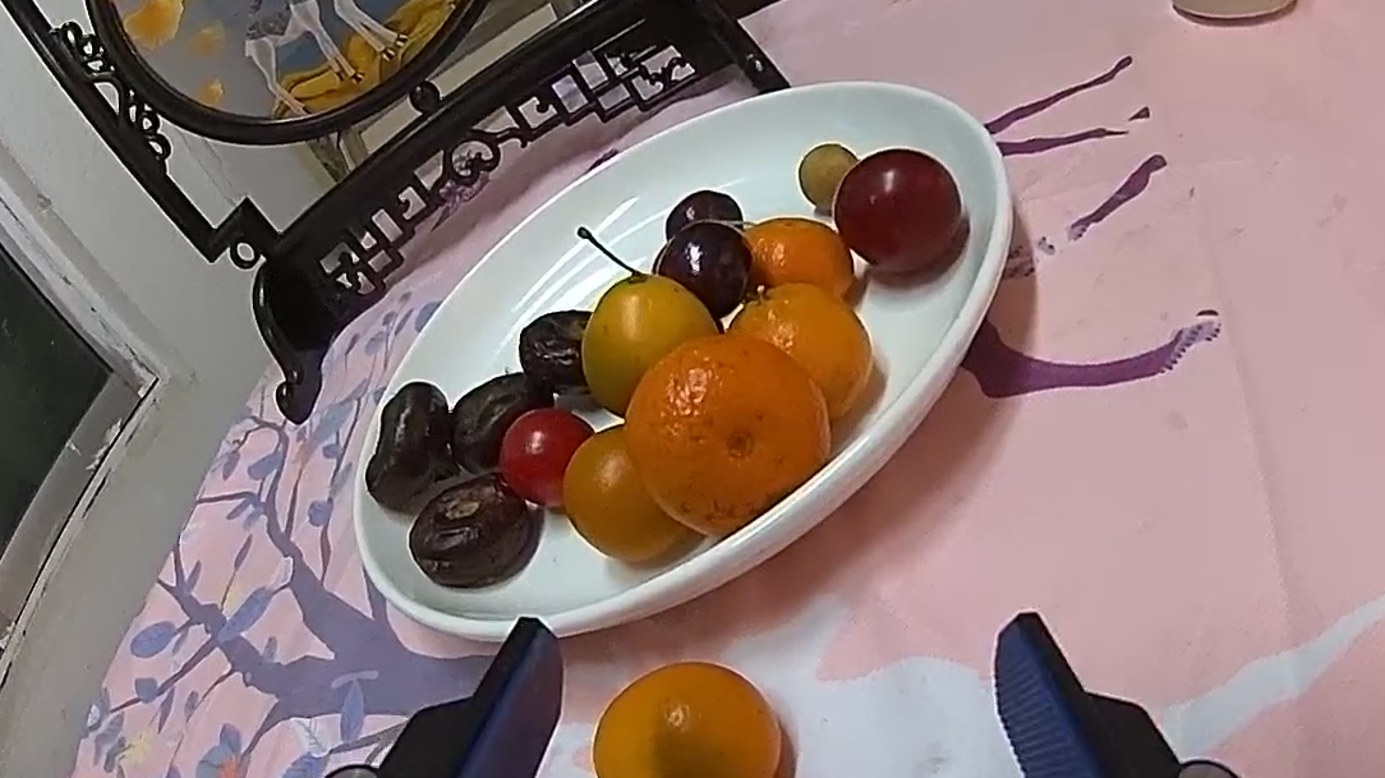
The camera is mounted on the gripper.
the white oval plate at (741, 150) is the destination; in depth from the camera, the orange at (727, 427) goes farther
The white oval plate at (741, 150) is the target; the vertical direction the orange at (727, 427) needs to travel in the image is up.
